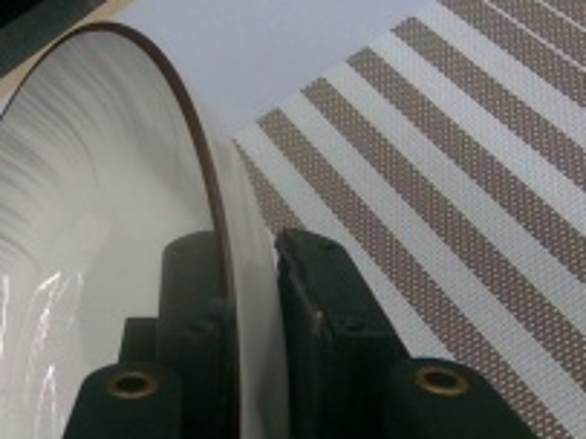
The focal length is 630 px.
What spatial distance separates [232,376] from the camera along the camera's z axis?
0.078 metres

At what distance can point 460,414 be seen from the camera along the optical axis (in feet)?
0.224

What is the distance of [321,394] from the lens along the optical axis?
0.255 ft

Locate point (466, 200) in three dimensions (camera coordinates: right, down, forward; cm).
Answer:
(5.9, -0.6, 23.1)

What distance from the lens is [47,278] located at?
0.210 metres

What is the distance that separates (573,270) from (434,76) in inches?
3.59

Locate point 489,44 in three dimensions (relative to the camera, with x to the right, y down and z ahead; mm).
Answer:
(74, -67, 259)

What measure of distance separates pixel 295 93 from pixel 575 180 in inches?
4.32

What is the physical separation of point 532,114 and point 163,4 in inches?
7.26

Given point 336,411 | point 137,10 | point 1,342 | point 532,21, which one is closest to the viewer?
point 336,411

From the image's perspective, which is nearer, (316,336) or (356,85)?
(316,336)

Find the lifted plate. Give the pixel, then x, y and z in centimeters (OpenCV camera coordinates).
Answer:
(82, 267), at (-7.4, 1.7, 21.1)

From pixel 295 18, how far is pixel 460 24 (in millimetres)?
70

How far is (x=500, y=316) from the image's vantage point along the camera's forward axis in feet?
0.689

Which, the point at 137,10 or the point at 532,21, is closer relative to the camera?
the point at 532,21

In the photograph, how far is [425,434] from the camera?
0.216ft

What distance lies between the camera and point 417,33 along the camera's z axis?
0.887 ft

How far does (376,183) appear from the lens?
242mm
